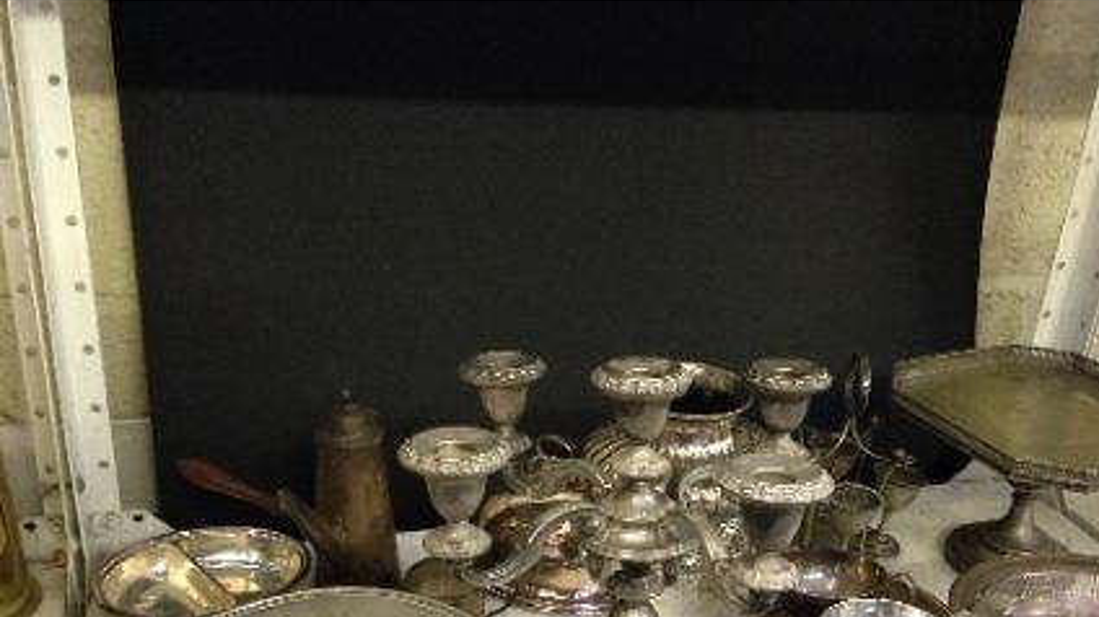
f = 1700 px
(1) What is the real-world size of the wooden handle at x=224, y=483 at its longest? Report lengths in m.
Solution: roughly 0.09 m
(2) Planning a pinch grasp: is the wooden handle at x=224, y=483 narrower than the 0.03 m finger gap? (yes/no)
Solution: yes
(3) Say the depth of the wooden handle at x=224, y=483. Report lengths in m.
Solution: roughly 1.27 m
